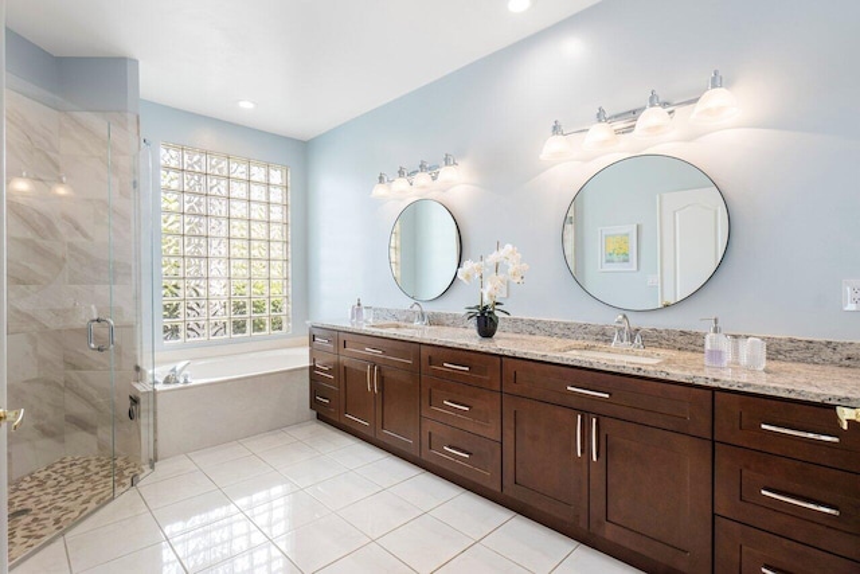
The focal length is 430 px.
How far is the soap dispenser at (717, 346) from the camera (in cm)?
175.1
